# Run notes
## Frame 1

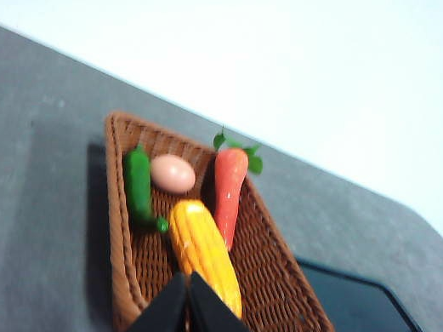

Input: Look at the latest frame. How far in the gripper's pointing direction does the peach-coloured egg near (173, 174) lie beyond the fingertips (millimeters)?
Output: 318 millimeters.
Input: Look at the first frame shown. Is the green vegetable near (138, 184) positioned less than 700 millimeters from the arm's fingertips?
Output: Yes.
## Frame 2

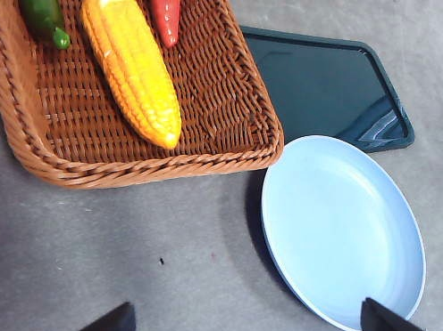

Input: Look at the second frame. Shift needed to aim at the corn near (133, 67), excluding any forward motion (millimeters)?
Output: 85 millimeters to the left, 68 millimeters up.
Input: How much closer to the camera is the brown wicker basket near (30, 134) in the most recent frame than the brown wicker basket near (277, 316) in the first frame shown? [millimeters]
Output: 125 millimeters.
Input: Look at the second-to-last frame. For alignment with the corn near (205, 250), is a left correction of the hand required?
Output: No.
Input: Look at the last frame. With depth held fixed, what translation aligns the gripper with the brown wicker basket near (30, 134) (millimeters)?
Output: 124 millimeters to the left, 33 millimeters up.
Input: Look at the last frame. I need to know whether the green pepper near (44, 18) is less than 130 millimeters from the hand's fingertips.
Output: No.
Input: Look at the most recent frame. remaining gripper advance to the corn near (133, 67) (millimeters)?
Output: 207 millimeters.
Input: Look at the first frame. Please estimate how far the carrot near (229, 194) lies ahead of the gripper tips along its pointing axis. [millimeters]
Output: 317 millimeters.
